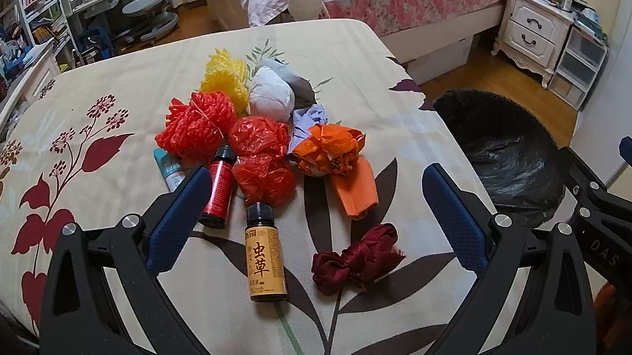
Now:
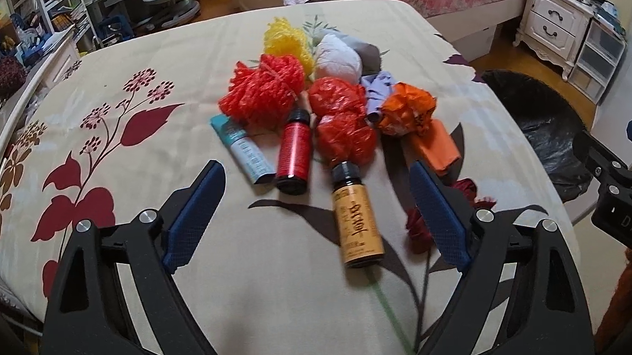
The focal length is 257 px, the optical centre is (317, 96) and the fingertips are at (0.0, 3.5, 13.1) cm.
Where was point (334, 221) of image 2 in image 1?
[248, 256]
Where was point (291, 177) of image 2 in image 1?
[209, 214]
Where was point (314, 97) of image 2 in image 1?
[233, 138]
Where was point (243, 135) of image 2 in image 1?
[177, 169]
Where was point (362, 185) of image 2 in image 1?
[271, 227]
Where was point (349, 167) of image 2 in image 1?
[261, 208]
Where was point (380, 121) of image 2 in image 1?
[299, 161]
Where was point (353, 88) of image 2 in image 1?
[273, 128]
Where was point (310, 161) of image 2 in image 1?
[231, 198]
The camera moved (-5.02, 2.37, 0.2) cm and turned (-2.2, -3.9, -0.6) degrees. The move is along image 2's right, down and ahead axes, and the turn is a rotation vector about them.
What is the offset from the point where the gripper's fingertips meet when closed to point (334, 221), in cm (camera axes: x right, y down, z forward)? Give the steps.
In image 1: (248, 256)
Lens distortion: too large to triangulate
Depth by eye: about 15.7 cm
Right of the camera: about 1.1 cm
Down from the camera: about 8.4 cm
Offset = (right, down, depth) - fingertips = (1.1, 8.4, 15.7) - (0.0, 3.5, 13.1) = (1.1, 4.9, 2.6) cm
Between the fingers? no
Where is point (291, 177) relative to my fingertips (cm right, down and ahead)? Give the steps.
In image 1: (209, 214)
Lens distortion: too large to triangulate
Depth by eye: about 16.3 cm
Right of the camera: about -1.7 cm
Down from the camera: about 5.4 cm
Offset = (right, down, depth) - fingertips = (-1.7, 5.4, 16.3) - (0.0, 3.5, 13.1) = (-1.7, 1.9, 3.2) cm
Between the fingers? no
